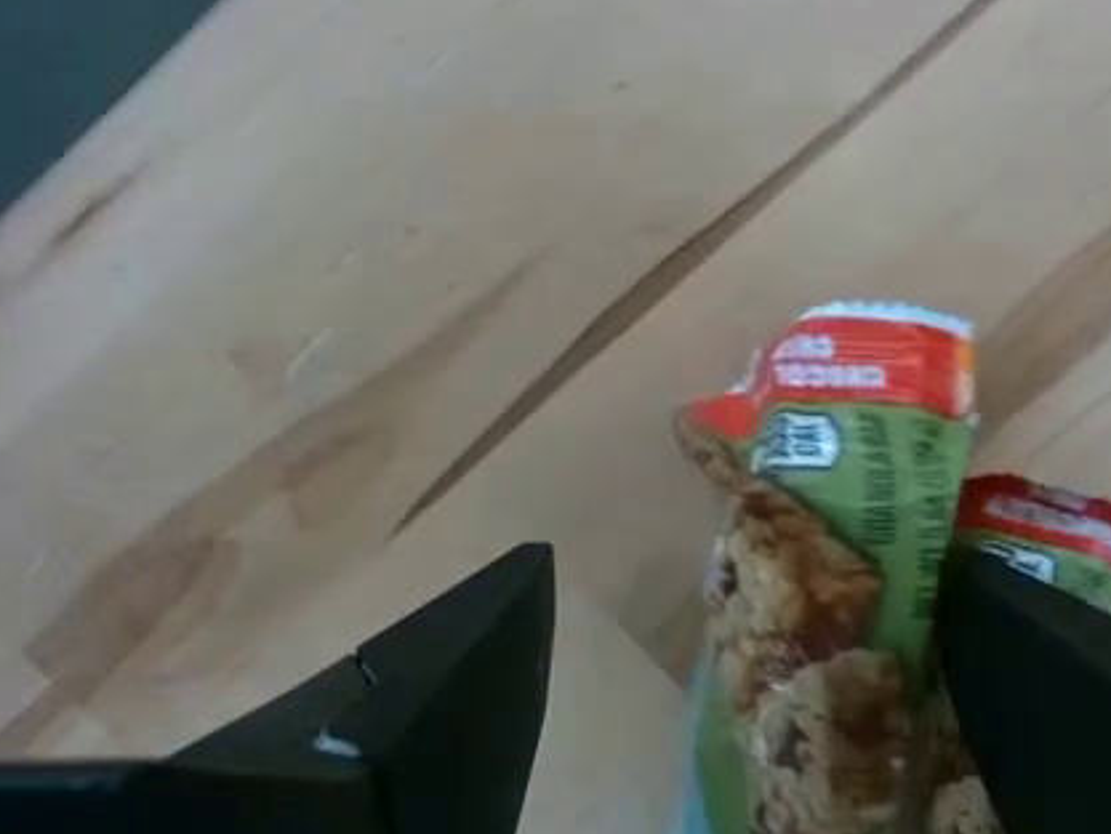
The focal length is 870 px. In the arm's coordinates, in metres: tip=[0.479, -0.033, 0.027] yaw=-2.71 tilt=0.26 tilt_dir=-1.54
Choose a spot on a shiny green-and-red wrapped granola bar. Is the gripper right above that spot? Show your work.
Shiny green-and-red wrapped granola bar: at (835, 622)
Where the gripper would land: (747, 582)
Offset right in the image ≈ 0.007 m
Offset up in the image ≈ 0.000 m
Image right, in the arm's axes = (cos(yaw), sin(yaw)) = (cos(-2.71), sin(-2.71)) = (-0.908, -0.418)
Image up, in the arm's axes = (-sin(yaw), cos(yaw)) = (0.418, -0.908)
Move = offset right × image right + offset up × image up = 0.007 × (-0.908, -0.418) + 0.000 × (0.418, -0.908) = (-0.006, -0.003) m
Goal = tip + move = (0.479, -0.033) + (-0.006, -0.003) = (0.473, -0.036) m
Length of the move = √((-0.006)² + (-0.003)²) = 0.007 m
Lined up (within 0.02 m)? 0.007 < 0.02, so yes
